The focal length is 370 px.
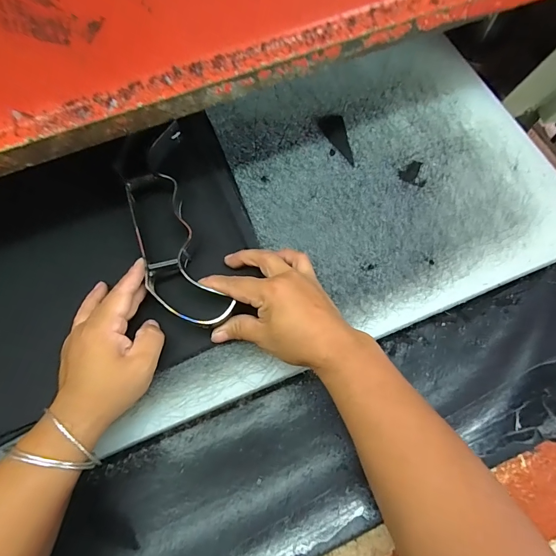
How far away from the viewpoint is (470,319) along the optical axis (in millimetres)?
415

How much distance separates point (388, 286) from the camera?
1.279 ft

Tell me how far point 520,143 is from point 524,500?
15.24 inches

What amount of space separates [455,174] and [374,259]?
150 mm

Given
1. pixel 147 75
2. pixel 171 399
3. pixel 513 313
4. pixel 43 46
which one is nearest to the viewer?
pixel 43 46

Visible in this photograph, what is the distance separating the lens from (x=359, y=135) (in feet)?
1.497

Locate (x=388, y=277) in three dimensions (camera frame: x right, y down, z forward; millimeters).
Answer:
(117, -1, 394)

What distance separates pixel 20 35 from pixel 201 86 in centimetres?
12.4

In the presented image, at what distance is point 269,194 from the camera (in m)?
0.428

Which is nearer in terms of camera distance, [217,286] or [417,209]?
[217,286]

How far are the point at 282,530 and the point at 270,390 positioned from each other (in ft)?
0.398

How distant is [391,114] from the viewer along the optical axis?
1.535 ft

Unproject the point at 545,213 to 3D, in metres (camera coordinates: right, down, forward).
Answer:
(0.298, -0.072, 0.415)

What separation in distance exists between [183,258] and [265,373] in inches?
5.39

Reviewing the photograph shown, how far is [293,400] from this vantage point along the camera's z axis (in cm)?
38.4

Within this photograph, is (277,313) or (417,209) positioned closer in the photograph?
(277,313)

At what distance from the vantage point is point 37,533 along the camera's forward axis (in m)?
0.257

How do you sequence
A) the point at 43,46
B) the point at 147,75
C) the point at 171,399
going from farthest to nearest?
the point at 171,399, the point at 147,75, the point at 43,46

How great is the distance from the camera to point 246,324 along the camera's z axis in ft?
1.122

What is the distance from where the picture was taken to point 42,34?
249 mm

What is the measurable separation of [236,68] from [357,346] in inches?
9.98

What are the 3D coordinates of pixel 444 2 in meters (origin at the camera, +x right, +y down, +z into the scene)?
(0.153, -0.254, 0.343)
